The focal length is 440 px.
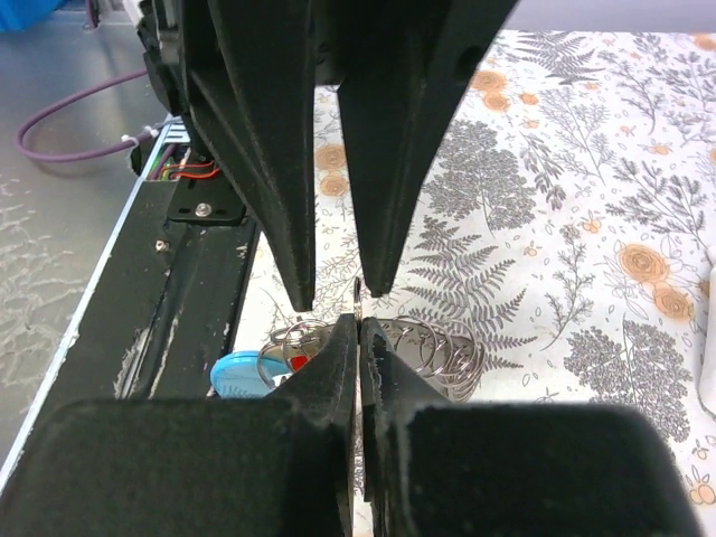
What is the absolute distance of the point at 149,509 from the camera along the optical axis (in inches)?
1.16

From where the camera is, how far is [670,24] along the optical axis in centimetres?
59.1

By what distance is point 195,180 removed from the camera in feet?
1.385

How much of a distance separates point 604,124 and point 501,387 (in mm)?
330

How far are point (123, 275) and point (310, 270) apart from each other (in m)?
0.300

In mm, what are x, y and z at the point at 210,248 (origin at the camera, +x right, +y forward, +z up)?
(-133, 384, 22)

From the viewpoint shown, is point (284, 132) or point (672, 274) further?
point (672, 274)

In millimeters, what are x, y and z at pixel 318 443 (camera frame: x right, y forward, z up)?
(-4, 44, -17)

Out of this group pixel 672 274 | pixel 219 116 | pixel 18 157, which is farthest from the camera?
pixel 18 157

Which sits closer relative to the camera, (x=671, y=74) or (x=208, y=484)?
(x=208, y=484)

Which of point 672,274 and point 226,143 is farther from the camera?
point 672,274

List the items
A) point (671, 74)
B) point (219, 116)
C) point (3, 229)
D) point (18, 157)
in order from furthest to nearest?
point (671, 74) > point (18, 157) > point (3, 229) > point (219, 116)

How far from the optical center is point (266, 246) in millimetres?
386

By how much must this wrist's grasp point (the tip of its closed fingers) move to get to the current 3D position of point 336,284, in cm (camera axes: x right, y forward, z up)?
(-2.1, 21.4, 0.9)

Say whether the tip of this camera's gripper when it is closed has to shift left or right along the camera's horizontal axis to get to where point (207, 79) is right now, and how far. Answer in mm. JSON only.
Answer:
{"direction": "left", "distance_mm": 45}

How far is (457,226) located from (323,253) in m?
0.122

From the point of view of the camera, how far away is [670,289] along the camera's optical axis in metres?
0.354

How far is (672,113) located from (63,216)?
2.094 ft

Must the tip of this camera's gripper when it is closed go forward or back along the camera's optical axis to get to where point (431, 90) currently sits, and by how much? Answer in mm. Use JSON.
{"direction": "back", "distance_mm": 39}

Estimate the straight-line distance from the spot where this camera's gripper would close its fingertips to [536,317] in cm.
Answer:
23.8

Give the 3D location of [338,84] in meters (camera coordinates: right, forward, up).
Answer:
(-0.008, 0.157, 0.068)

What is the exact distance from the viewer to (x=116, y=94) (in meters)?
0.511

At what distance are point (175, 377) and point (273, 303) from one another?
0.298 ft

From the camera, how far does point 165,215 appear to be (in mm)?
404

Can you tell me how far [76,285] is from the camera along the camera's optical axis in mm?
364

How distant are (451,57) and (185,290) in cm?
31.4

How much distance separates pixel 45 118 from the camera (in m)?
0.489
